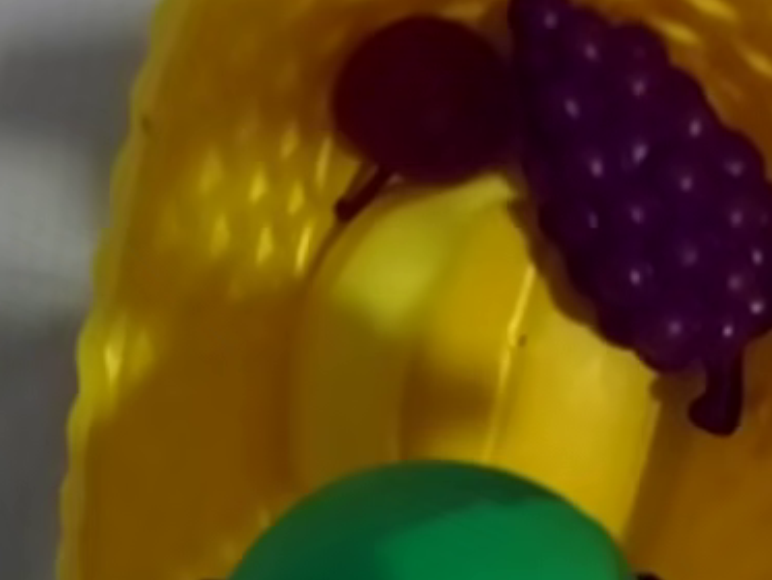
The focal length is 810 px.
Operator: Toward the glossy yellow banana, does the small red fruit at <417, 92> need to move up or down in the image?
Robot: down
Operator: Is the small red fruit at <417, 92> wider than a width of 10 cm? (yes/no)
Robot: no
